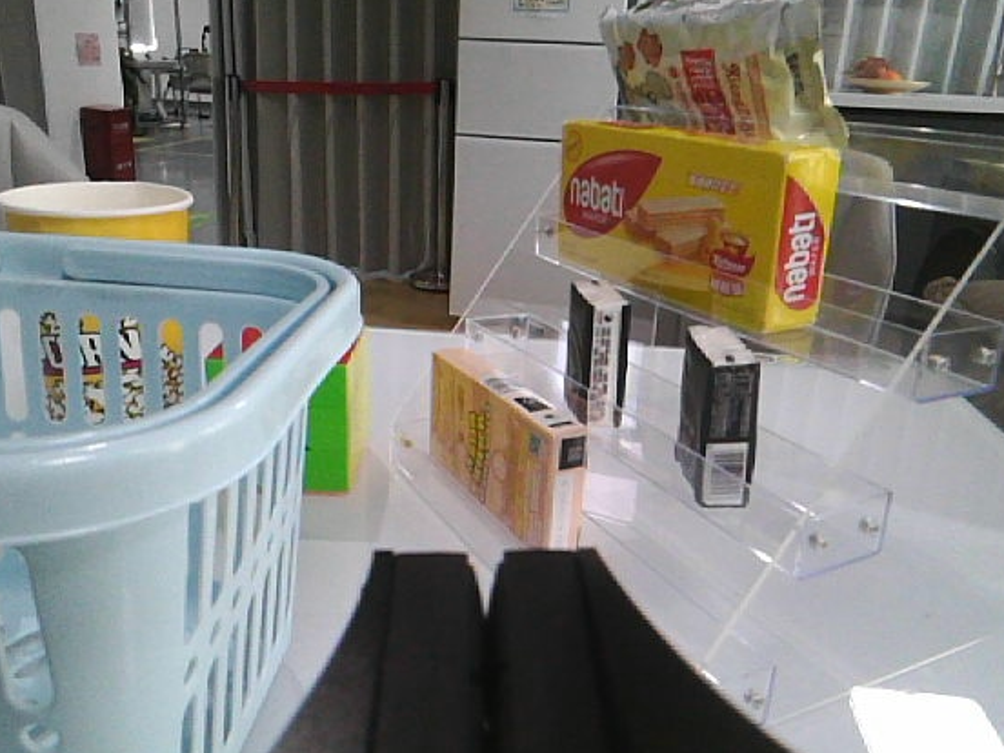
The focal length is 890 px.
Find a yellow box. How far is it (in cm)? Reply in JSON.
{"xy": [706, 222], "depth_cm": 47.7}
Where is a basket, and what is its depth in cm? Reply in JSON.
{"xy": [97, 497], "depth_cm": 20.5}
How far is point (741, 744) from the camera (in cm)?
7.5
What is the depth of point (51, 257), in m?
0.412
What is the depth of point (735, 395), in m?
0.406
